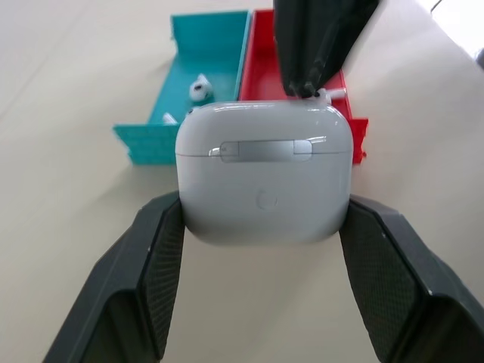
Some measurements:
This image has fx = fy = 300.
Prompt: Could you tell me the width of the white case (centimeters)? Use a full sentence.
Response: A gripper closing on the white case needs an opening of about 5.1 centimeters.

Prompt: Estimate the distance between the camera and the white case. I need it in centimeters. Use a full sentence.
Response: The z-distance from the camera to the white case is 8.5 centimeters.

